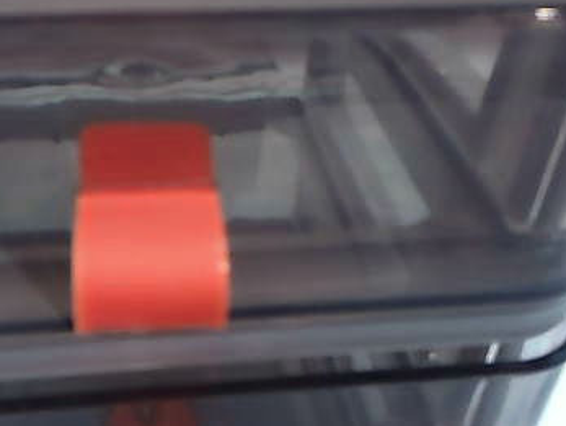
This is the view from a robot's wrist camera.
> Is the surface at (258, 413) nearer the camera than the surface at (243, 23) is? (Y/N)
N.
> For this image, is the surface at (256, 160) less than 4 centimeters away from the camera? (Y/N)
N.
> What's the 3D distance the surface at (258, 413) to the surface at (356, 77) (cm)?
5.3 centimeters.
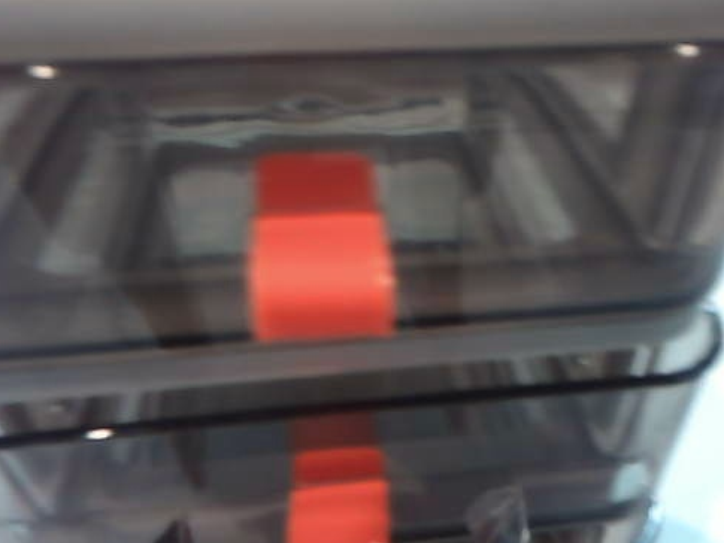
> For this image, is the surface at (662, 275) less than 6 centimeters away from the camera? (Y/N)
N.
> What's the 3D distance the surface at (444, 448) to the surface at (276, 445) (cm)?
2.9 centimeters.
